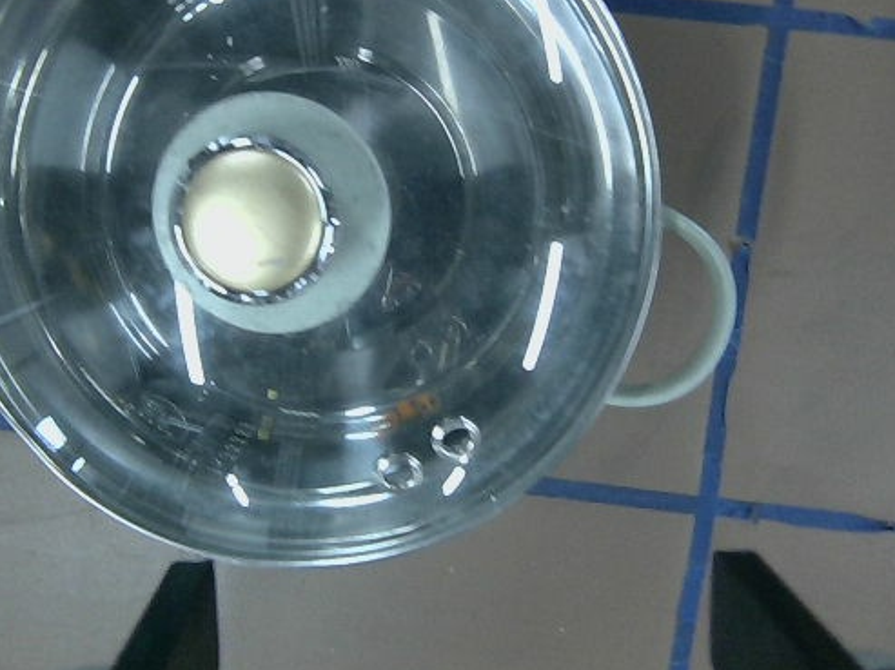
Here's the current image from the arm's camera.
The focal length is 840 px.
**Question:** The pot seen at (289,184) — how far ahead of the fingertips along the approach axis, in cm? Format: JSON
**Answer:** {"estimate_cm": 6.5}

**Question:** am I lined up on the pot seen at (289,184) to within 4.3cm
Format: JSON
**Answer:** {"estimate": false}

